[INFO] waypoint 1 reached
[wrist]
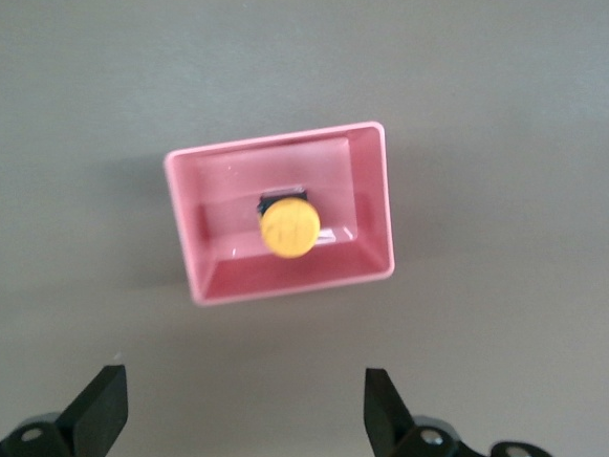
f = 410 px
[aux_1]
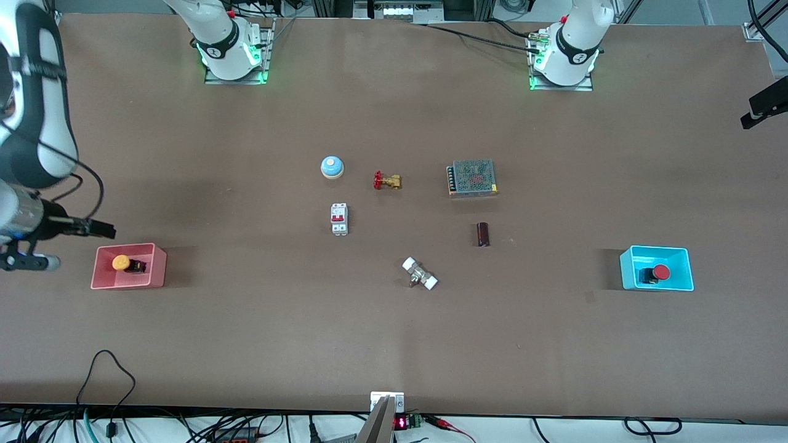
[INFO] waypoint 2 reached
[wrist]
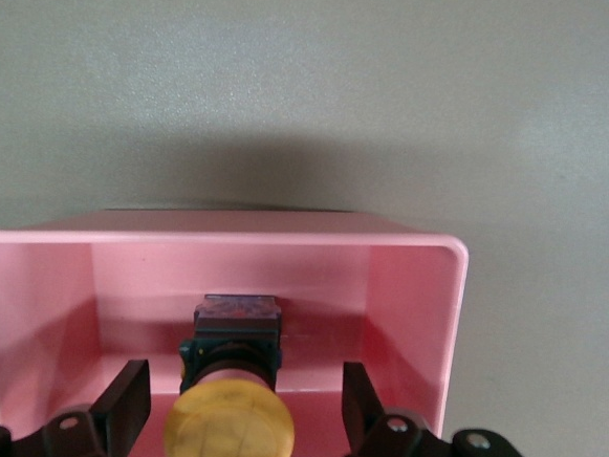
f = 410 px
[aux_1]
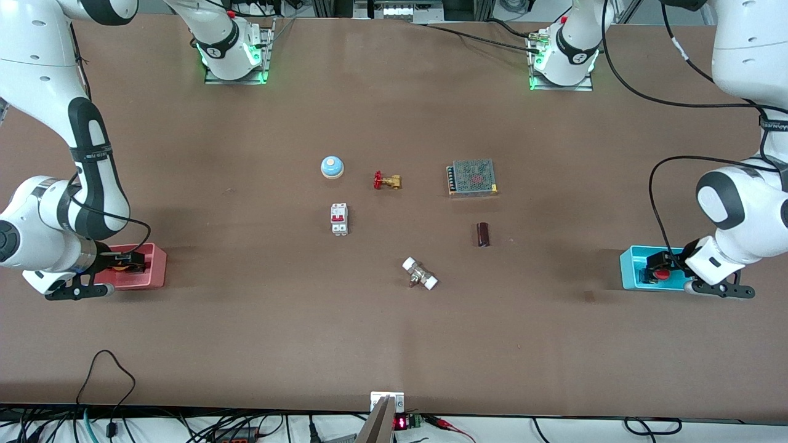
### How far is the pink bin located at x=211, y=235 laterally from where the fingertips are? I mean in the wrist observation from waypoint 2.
8 millimetres to the left

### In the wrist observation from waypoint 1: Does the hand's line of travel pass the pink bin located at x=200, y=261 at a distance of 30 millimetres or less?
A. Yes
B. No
B

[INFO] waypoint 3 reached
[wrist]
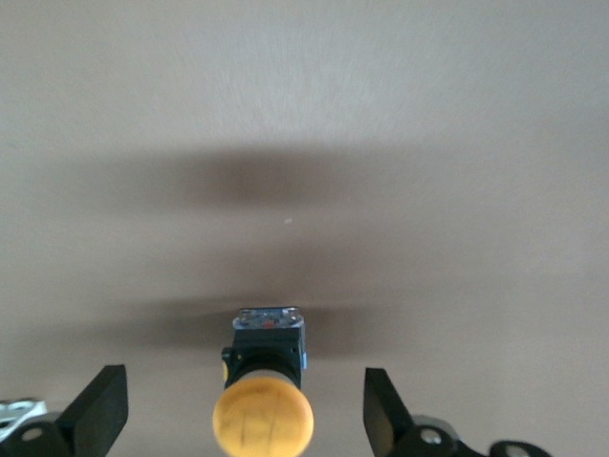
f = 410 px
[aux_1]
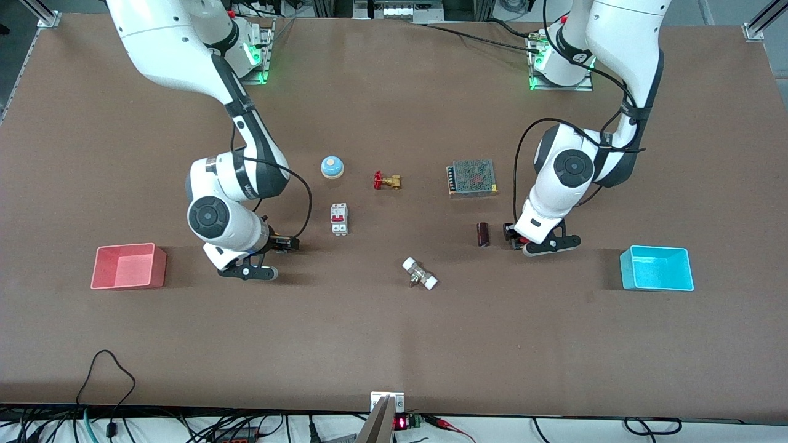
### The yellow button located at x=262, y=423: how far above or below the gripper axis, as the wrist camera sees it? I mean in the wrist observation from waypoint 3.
9 millimetres down

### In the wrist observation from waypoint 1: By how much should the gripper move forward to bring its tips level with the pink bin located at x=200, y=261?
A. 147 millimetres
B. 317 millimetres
A

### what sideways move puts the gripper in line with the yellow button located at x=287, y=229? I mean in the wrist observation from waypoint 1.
19 millimetres to the right

